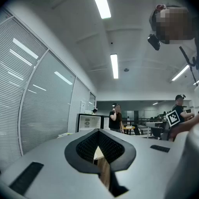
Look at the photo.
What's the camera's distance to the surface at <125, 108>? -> 3.86 m
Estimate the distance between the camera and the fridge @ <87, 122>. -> 1.13 m
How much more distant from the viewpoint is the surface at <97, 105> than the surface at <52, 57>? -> 3.23 m
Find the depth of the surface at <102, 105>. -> 4.12 m
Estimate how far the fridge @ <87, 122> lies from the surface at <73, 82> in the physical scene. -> 1.28 m
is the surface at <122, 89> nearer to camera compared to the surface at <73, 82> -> no
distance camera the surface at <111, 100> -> 3.46 m
